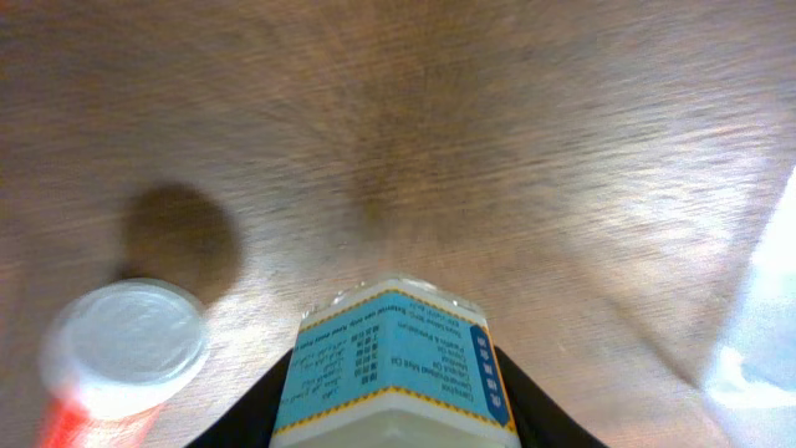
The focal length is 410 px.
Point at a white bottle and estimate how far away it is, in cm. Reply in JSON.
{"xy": [393, 385], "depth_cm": 6.1}
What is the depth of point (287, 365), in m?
0.08
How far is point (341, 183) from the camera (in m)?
0.11
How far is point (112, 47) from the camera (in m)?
0.09
